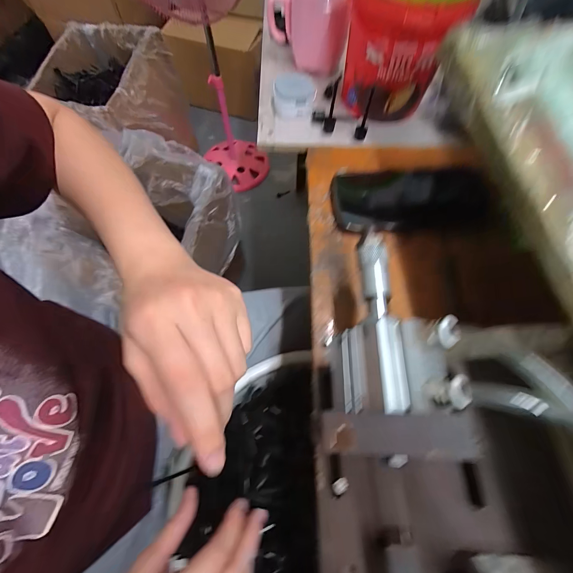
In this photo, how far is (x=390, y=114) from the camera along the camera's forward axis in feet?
1.234

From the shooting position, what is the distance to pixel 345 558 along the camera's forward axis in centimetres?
18.2

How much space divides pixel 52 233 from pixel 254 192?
0.792m

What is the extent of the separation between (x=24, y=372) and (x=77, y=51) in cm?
130.2

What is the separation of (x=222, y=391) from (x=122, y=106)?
1.064m

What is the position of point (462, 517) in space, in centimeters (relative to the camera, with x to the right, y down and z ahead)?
(10.5, 13.8, 17.3)

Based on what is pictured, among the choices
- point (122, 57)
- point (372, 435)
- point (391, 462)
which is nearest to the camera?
point (372, 435)

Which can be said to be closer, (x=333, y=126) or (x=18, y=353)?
(x=18, y=353)

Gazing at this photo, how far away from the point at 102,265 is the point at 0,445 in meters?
0.467

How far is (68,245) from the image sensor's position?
0.603 metres

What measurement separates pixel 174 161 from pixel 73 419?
62.3cm

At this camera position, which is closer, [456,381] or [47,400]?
[456,381]

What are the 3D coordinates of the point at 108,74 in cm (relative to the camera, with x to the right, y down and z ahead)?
(-63.7, -76.1, 103.4)

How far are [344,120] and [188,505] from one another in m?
0.470

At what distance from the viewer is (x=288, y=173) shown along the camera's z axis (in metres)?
1.239

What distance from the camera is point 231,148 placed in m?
1.311

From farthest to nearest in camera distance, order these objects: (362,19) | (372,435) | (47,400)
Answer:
1. (362,19)
2. (47,400)
3. (372,435)

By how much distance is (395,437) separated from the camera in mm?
141

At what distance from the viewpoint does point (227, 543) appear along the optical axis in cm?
23.2

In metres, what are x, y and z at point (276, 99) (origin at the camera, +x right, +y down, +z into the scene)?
(-0.013, -0.246, 0.378)

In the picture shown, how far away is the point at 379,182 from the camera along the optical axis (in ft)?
1.169

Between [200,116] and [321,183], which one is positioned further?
[200,116]

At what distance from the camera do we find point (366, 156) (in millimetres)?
357
